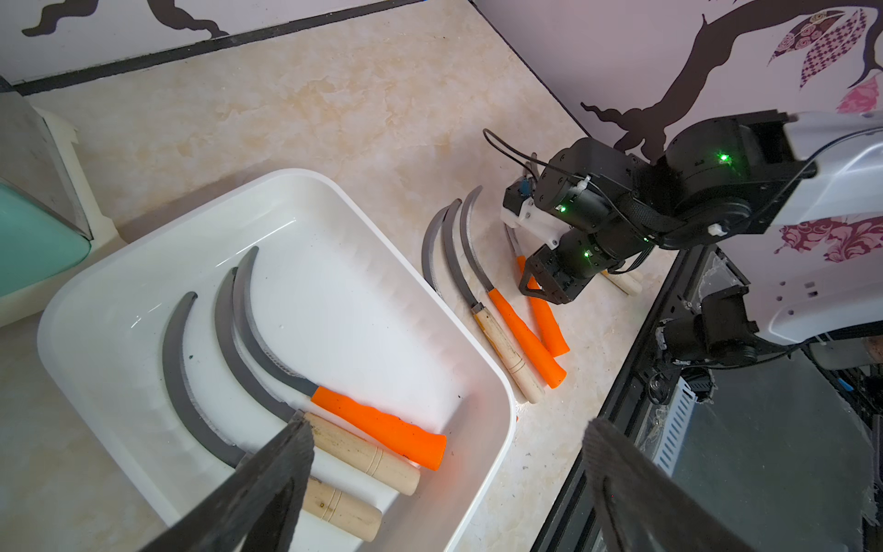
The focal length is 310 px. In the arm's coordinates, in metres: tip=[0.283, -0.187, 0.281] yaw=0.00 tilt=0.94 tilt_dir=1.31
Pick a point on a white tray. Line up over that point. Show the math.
White tray: at (354, 320)
Where the gripper would land: (364, 422)
Offset right in the picture ≈ -0.020 m
Offset up in the picture ≈ 0.099 m
Picture right, in the arm's axes = (cos(yaw), sin(yaw)) = (cos(0.00), sin(0.00)) = (1.000, 0.000)
Picture up, in the arm's axes = (-sin(yaw), cos(yaw)) = (0.000, 1.000)
Move = offset right × picture right + offset up × picture up = -0.020 × (1.000, 0.000) + 0.099 × (0.000, 1.000) = (-0.020, 0.099) m
Goal = tip + move = (0.283, -0.187) + (-0.020, 0.099) = (0.263, -0.088) m
Length of the move = √((-0.020)² + 0.099²) = 0.101 m
Lined up to begin with (within 0.02 m)? 0.101 ≥ 0.02, so no
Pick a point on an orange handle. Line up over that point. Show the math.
Orange handle: at (415, 443)
Where the gripper would land: (364, 422)
Offset right in the picture ≈ 0.053 m
Offset up in the picture ≈ -0.019 m
Picture right, in the arm's axes = (cos(yaw), sin(yaw)) = (cos(0.00), sin(0.00)) = (1.000, 0.000)
Picture up, in the arm's axes = (-sin(yaw), cos(yaw)) = (0.000, 1.000)
Move = offset right × picture right + offset up × picture up = 0.053 × (1.000, 0.000) + (-0.019) × (0.000, 1.000) = (0.053, -0.019) m
Goal = tip + move = (0.283, -0.187) + (0.053, -0.019) = (0.336, -0.206) m
Length of the move = √(0.053² + (-0.019)²) = 0.056 m
Lined up to begin with (within 0.02 m)? 0.056 ≥ 0.02, so no
